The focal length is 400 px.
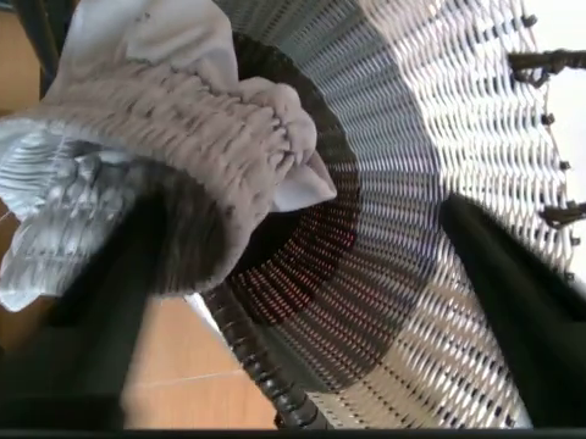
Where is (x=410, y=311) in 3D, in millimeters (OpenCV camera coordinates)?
(148, 116, 500)

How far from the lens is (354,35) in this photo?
1.276 ft

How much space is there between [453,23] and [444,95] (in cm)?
6.6

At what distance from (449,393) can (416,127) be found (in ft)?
0.940

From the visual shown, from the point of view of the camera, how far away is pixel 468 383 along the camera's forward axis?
0.414 metres

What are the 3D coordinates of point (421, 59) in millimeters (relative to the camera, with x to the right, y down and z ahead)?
(116, -144, 357)

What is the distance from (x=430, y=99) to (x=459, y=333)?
253 mm

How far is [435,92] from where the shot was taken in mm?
369

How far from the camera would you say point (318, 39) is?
0.423 m

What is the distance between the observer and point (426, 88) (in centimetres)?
37.3

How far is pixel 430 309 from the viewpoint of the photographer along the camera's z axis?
0.481m

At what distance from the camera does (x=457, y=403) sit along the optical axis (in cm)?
41.2

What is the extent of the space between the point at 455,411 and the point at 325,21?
421 mm

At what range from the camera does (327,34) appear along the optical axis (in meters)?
0.410

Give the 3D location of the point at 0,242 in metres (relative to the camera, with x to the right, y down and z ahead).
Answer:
(-0.371, 0.029, 0.481)

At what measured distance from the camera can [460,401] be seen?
41.1cm

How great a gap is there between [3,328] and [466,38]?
626 millimetres
